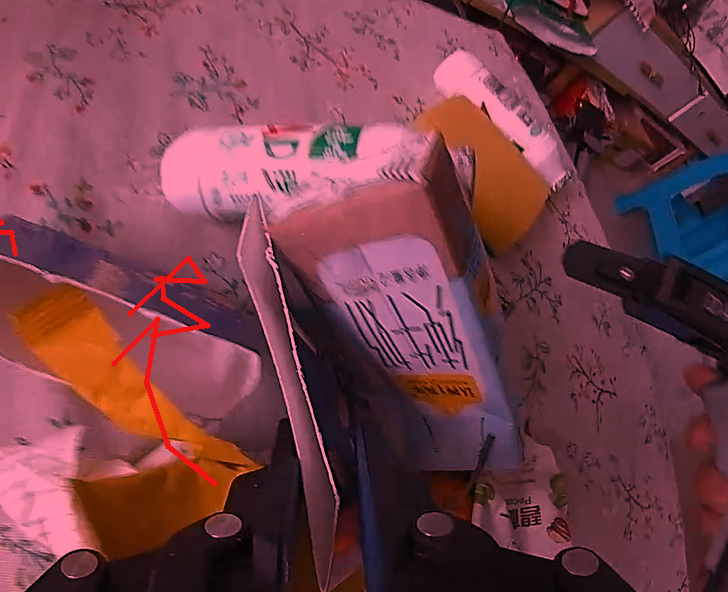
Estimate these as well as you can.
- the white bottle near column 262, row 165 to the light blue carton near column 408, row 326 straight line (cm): 8
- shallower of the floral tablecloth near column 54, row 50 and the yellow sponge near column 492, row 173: floral tablecloth
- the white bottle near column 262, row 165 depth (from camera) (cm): 15
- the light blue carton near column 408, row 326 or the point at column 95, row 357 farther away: light blue carton near column 408, row 326
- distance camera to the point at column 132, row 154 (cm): 18
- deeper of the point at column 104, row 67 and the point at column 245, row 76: point at column 245, row 76
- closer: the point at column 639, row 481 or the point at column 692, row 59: point at column 639, row 481
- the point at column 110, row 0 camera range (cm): 20
